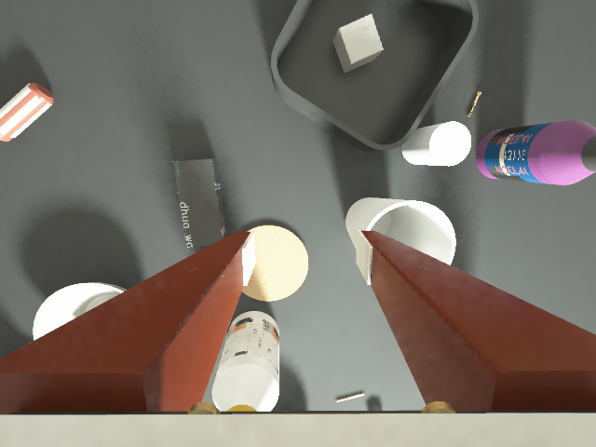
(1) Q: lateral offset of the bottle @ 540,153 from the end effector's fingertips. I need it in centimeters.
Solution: Right 20 centimeters
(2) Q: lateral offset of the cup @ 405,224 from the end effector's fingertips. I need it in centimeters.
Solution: Right 11 centimeters
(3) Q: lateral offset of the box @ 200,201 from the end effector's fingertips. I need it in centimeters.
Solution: Left 11 centimeters
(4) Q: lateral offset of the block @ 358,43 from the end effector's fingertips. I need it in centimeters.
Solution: Right 5 centimeters
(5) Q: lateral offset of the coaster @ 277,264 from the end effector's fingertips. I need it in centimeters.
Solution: Left 3 centimeters
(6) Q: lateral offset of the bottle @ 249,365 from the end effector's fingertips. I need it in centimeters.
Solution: Left 5 centimeters
